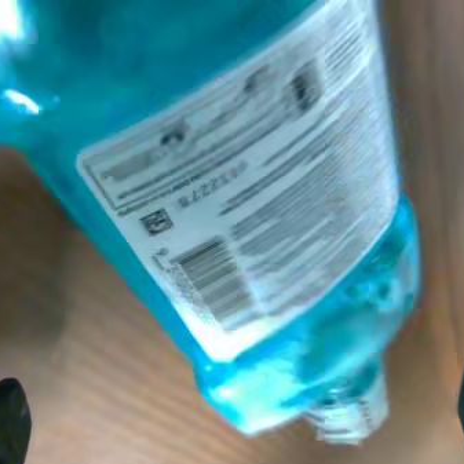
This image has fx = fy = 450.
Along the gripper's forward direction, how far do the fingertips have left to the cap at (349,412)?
0.029 m.
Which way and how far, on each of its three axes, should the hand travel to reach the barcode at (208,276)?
0.004 m to the left, then 0.033 m up, then 0.001 m back.
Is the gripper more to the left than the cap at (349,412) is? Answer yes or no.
Yes.
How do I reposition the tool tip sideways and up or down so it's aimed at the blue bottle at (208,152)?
0.003 m to the left, then 0.056 m up.
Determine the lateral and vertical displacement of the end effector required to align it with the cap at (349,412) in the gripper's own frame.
0.035 m to the right, then 0.029 m down.
